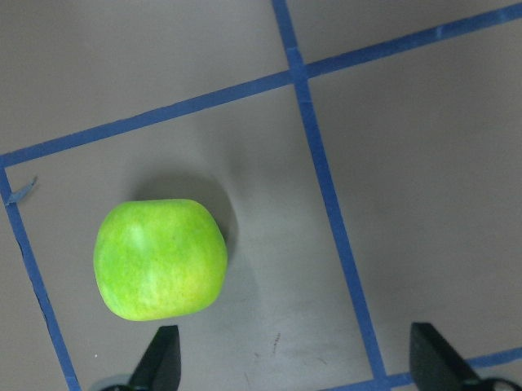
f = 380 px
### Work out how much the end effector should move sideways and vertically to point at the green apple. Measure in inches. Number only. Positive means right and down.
[-2.7, -0.9]

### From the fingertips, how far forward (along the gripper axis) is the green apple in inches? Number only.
2.0

